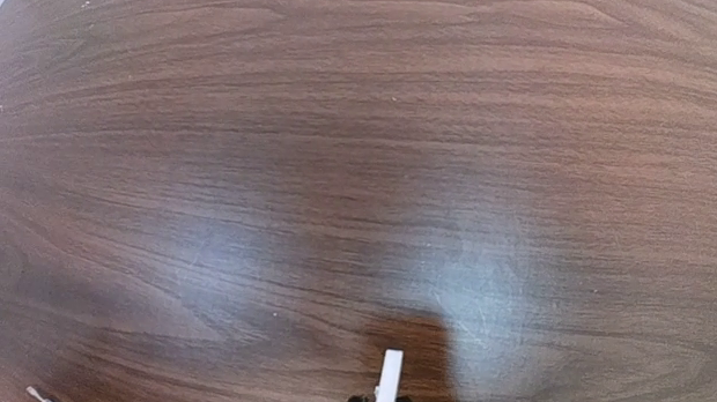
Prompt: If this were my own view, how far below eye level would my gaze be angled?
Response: approx. 68°

